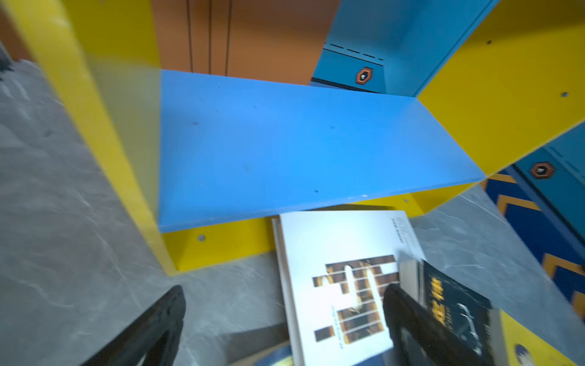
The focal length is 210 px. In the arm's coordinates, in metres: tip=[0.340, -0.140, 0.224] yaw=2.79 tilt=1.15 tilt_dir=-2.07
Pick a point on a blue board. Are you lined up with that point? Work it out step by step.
Blue board: at (267, 148)
Going straight down, the gripper lands at: (229, 332)
Offset right in the picture ≈ 0.002 m
Offset up in the picture ≈ 0.157 m
Picture right, in the arm's axes = (cos(yaw), sin(yaw)) = (cos(2.79), sin(2.79)) = (-0.939, 0.344)
Picture up, in the arm's axes = (-sin(yaw), cos(yaw)) = (-0.344, -0.939)
Move = offset right × picture right + offset up × picture up = 0.002 × (-0.939, 0.344) + 0.157 × (-0.344, -0.939) = (-0.056, -0.147) m
Goal = tip + move = (0.340, -0.140) + (-0.056, -0.147) = (0.284, -0.287) m
Length of the move = √((-0.056)² + (-0.147)²) = 0.157 m
Lined up (within 0.02 m)? 0.157 ≥ 0.02, so no
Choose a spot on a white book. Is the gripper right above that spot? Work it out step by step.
White book: at (340, 250)
Going straight down, the gripper lands at: (229, 332)
Offset right in the picture ≈ 0.134 m
Offset up in the picture ≈ 0.088 m
Picture right, in the arm's axes = (cos(yaw), sin(yaw)) = (cos(2.79), sin(2.79)) = (-0.939, 0.344)
Picture up, in the arm's axes = (-sin(yaw), cos(yaw)) = (-0.344, -0.939)
Move = offset right × picture right + offset up × picture up = 0.134 × (-0.939, 0.344) + 0.088 × (-0.344, -0.939) = (-0.156, -0.037) m
Goal = tip + move = (0.340, -0.140) + (-0.156, -0.037) = (0.184, -0.177) m
Length of the move = √((-0.156)² + (-0.037)²) = 0.160 m
Lined up (within 0.02 m)? 0.160 ≥ 0.02, so no
